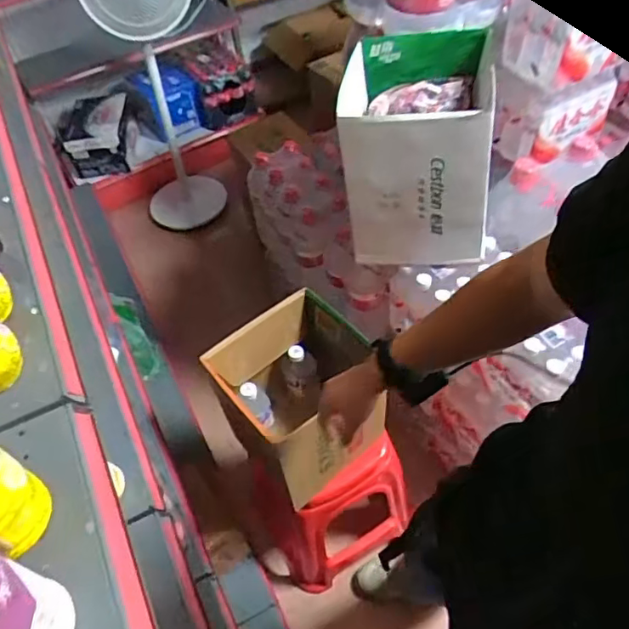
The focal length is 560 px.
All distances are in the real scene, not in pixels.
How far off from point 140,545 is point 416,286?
0.74 meters

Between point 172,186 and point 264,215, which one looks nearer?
point 264,215

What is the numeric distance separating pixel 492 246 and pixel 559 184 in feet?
0.61

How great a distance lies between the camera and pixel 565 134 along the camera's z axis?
4.408 ft

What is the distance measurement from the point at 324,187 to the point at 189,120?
44.21 inches

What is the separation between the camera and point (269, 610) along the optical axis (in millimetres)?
1269

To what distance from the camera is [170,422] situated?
1588 millimetres

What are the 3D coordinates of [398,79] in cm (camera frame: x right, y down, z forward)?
(18.4, -51.6, 122.9)

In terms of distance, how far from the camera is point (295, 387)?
115.5 cm

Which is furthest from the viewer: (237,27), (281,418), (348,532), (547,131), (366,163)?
(237,27)

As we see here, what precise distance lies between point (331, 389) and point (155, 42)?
1569 millimetres

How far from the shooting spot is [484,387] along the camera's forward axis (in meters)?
1.24

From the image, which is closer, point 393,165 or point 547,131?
point 393,165

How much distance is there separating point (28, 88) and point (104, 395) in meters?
1.81

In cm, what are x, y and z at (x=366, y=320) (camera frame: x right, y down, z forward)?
(13.1, 1.6, 140.8)

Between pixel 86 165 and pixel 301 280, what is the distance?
1.12 metres

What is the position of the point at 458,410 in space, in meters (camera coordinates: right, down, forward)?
(0.336, 0.225, 1.306)

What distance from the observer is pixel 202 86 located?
2.21 metres

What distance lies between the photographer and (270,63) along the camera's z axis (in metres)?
2.67

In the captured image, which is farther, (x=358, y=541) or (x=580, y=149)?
(x=358, y=541)

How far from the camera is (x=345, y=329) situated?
113.8 cm

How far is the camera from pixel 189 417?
1.64 metres

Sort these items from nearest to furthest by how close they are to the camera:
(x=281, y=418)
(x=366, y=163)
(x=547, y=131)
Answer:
(x=366, y=163) < (x=281, y=418) < (x=547, y=131)
